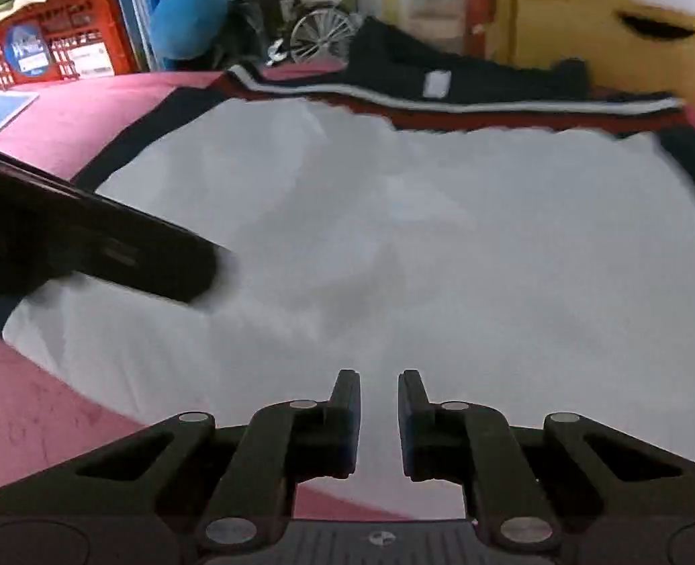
> depth of the point at (x=287, y=143)
Looks like 0.286 m.
> How far off is the point at (x=683, y=49) from whoever took this picture?
0.289 m or so.
> What's the z-distance of the point at (x=426, y=32) from the camera?
Approximately 0.364 m.
